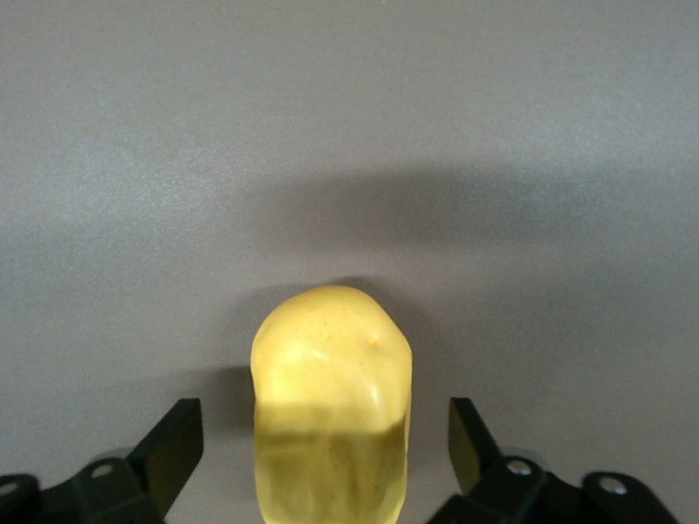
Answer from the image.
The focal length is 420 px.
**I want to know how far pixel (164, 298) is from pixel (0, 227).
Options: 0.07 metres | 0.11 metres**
0.07 metres

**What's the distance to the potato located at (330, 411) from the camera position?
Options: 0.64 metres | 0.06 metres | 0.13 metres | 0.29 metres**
0.13 metres

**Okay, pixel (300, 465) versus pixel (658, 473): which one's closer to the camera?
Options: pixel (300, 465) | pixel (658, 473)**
pixel (300, 465)

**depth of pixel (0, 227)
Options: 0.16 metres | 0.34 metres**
0.16 metres

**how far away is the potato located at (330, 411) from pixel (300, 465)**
0.02 metres

